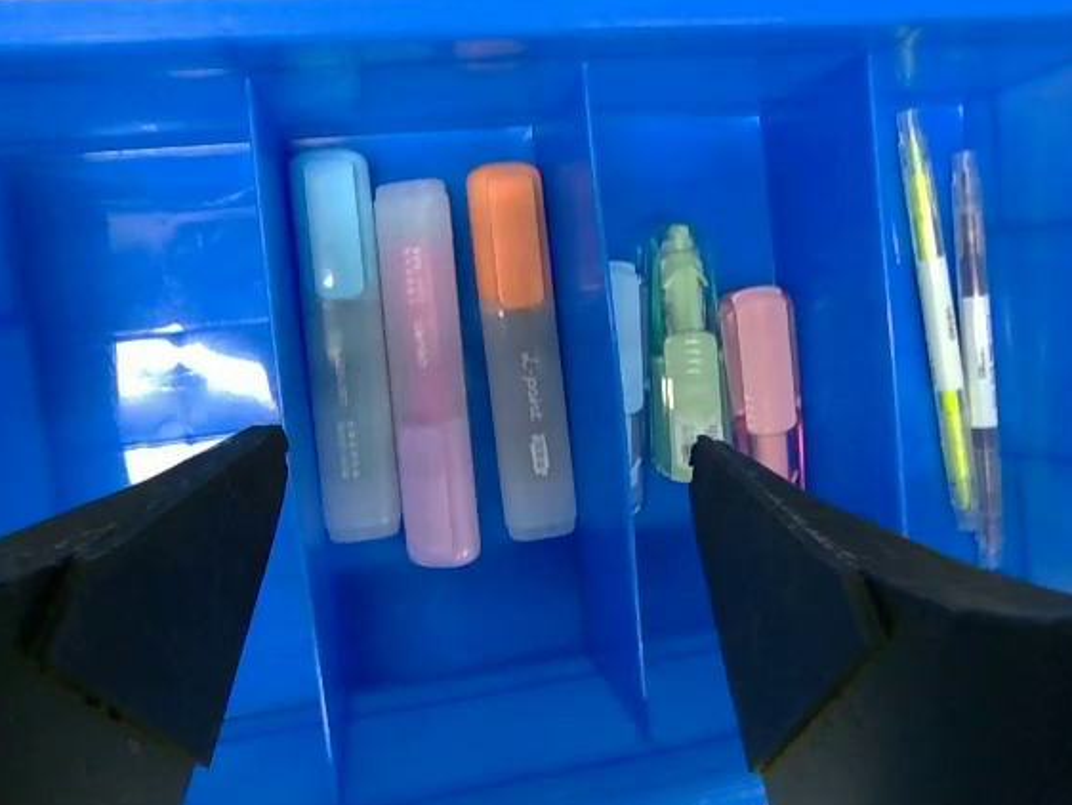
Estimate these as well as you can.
Q: The pink marker at [412, 208]: how wide in inches?
A: 0.9
Q: How far off is the blue tray at [103, 304] from whoever took this picture in inches?
A: 8.8
Q: real length of the pink marker at [412, 208] in inches?
A: 4.6
Q: The blue tray at [103, 304] and the pink marker at [412, 208]: distance in inches?
A: 3.8
